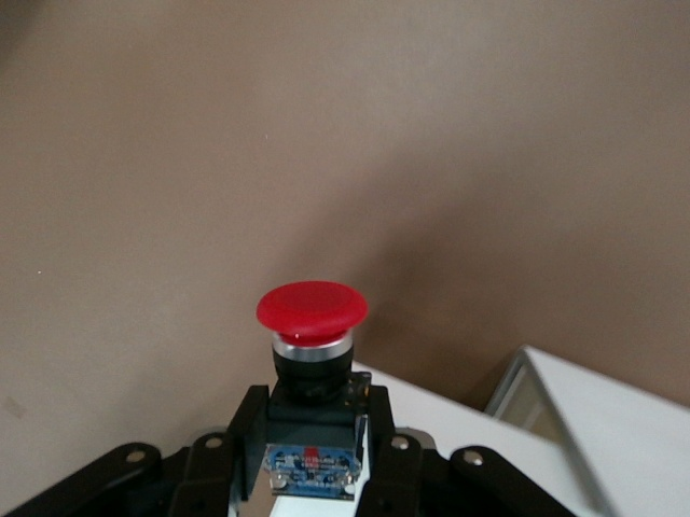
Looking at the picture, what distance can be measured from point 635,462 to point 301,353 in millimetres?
288

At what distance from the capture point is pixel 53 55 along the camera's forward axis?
1.337 ft

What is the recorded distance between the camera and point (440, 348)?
17.57 inches

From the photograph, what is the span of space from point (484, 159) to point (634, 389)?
285 millimetres

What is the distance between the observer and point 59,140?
0.433m

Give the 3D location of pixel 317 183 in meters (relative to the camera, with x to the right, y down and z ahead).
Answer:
(-0.030, -0.075, 0.411)

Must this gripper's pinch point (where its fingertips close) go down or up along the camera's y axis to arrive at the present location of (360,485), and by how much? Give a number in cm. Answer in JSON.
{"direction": "down", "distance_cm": 3.3}

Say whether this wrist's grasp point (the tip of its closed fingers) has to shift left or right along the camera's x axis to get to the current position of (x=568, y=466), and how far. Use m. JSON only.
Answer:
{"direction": "right", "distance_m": 0.156}

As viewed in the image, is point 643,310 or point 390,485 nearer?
point 390,485

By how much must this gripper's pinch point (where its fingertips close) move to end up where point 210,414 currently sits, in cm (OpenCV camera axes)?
(-15.8, 13.1, 34.9)

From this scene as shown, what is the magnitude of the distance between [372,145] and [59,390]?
501 mm

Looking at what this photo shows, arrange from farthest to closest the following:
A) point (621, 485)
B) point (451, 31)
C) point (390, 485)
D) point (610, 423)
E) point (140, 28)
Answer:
point (140, 28) > point (451, 31) > point (610, 423) > point (621, 485) > point (390, 485)

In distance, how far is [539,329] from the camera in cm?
42.5

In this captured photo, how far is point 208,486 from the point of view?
0.306 ft

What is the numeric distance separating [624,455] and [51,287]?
1.940 feet

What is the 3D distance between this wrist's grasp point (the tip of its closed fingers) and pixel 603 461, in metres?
0.228

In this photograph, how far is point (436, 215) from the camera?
1.329ft

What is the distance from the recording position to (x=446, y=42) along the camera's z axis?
1.179ft

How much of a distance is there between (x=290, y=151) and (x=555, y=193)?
25.3 cm

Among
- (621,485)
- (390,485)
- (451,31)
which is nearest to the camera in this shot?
(390,485)

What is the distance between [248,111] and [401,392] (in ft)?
0.956

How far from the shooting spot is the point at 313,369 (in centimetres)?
14.0

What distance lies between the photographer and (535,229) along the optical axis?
0.396 meters

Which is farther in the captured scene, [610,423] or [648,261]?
[648,261]

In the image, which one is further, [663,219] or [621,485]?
[663,219]

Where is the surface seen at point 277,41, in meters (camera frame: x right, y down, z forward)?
(-0.064, -0.199, 0.377)

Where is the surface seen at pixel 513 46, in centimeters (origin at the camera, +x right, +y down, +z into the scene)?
(14.2, -18.2, 35.3)
